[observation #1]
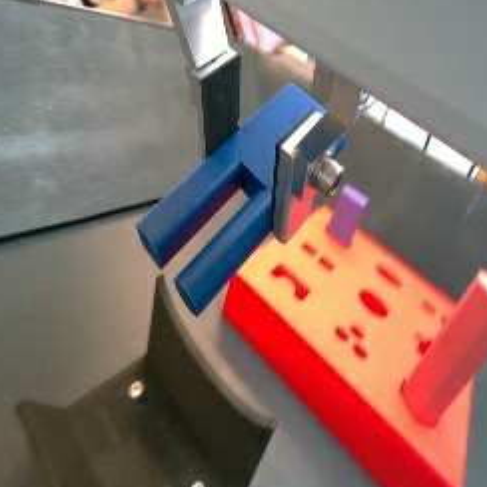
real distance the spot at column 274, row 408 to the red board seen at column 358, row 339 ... 96 mm
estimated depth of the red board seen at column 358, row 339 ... 305 mm
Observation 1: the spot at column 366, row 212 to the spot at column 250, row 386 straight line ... 365 mm
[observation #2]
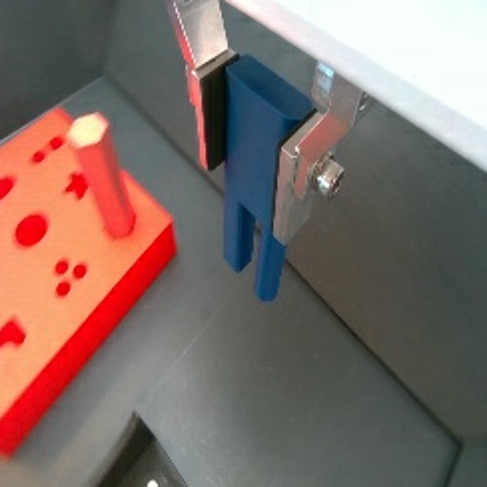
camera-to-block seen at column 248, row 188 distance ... 146 mm
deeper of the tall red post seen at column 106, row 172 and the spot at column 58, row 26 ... the spot at column 58, row 26
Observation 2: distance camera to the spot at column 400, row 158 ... 318 mm
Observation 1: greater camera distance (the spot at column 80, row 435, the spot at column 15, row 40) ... the spot at column 15, row 40
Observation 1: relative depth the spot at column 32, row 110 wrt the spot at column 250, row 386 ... 48 mm
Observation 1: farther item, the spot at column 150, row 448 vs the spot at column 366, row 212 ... the spot at column 366, row 212
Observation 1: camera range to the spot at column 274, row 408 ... 287 mm
